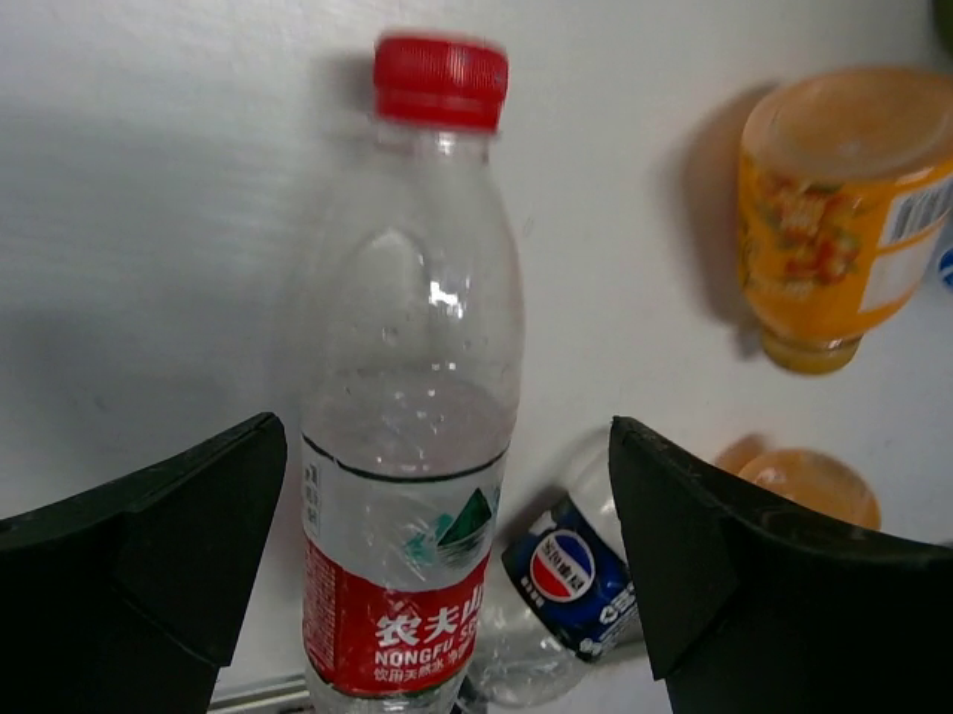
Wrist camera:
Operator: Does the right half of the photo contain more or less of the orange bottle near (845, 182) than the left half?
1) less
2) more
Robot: 2)
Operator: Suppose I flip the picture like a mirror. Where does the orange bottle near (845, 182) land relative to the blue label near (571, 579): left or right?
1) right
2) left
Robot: 2)
